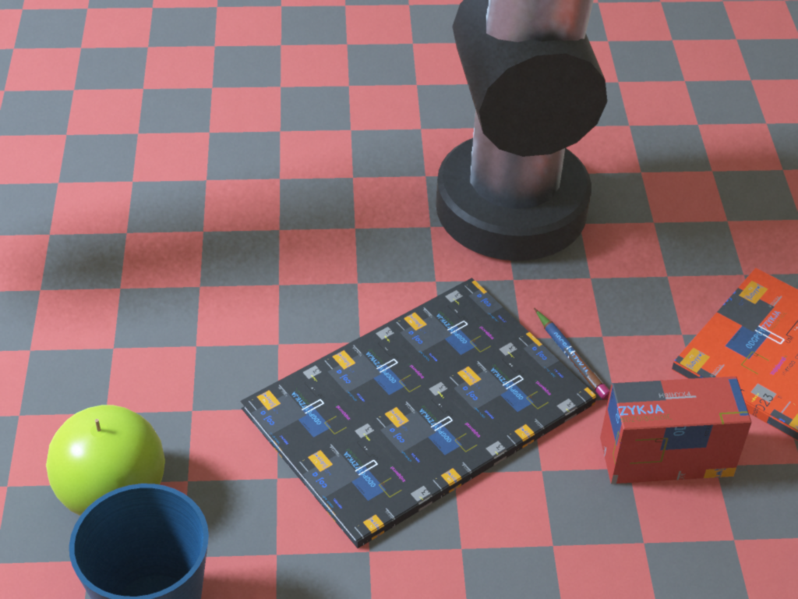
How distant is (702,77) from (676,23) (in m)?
0.082

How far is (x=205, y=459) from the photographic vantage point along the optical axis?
94.6 cm

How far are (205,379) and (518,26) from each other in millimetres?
330

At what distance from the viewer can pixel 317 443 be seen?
94.6 cm

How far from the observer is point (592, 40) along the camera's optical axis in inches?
50.24

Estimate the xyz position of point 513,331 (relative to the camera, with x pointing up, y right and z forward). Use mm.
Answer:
(-23, 84, 1020)

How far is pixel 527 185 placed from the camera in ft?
3.458

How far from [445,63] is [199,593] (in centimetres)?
59.1

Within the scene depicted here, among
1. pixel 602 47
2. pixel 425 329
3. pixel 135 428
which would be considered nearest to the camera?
pixel 135 428

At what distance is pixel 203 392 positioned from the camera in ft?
3.234

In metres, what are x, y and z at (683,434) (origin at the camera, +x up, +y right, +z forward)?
(-0.087, 0.185, 0.905)

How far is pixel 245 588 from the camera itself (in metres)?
0.879

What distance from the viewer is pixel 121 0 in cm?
130.2

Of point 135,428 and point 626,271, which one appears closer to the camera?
point 135,428

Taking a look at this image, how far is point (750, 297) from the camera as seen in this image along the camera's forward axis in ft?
3.439

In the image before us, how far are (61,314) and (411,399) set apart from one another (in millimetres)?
271

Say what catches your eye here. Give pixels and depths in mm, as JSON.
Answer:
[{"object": "book", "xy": [415, 409], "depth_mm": 969}]

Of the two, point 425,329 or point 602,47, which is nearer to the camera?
point 425,329
